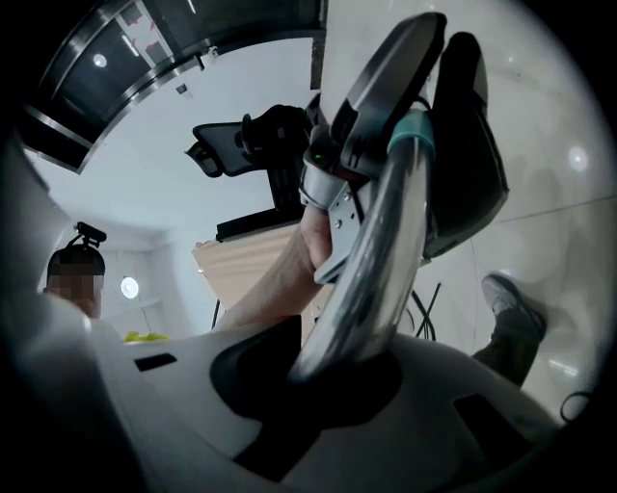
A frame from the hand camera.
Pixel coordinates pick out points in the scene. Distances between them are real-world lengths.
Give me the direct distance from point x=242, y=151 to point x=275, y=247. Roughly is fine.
0.8 metres.
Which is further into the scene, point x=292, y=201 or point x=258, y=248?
Point x=258, y=248.
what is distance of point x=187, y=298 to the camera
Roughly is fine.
3.0 metres.
